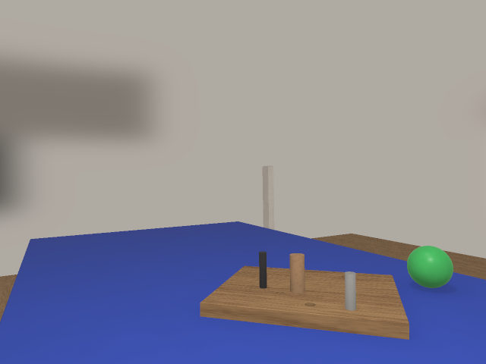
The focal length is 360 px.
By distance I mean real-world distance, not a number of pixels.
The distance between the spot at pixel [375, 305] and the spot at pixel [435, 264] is 5.5 inches.
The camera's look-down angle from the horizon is 1°.
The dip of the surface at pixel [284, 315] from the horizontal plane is 90°.
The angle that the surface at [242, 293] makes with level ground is 0°.
